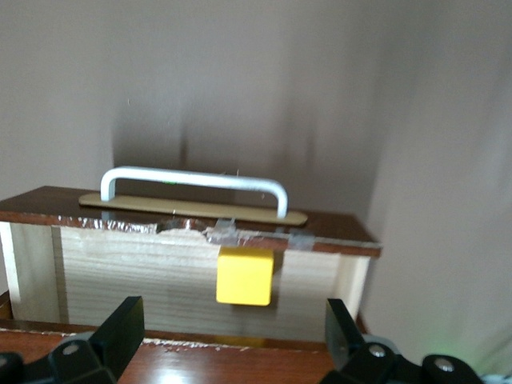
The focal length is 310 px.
- Q: lateral offset of the white handle from the end effector's fingertips. In m, please.
- Left 0.015 meters.
- How much more forward travel do the fingers need to be level with the white handle?
(A) 0.201 meters (B) 0.114 meters (C) 0.065 meters (D) 0.037 meters
- B
- How far do you have to raise or lower the gripper, in its own frame, to point straight at the white handle?
(A) down 0.057 meters (B) up 0.057 meters
- B
